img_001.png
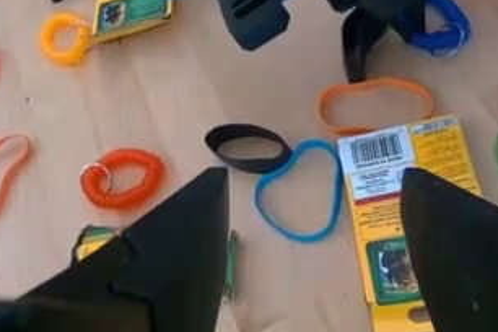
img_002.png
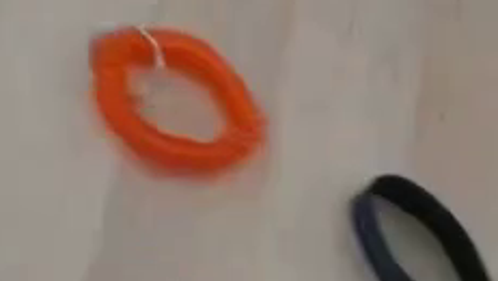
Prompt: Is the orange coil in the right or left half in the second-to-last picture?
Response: left

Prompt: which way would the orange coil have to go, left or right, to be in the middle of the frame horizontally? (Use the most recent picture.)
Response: right

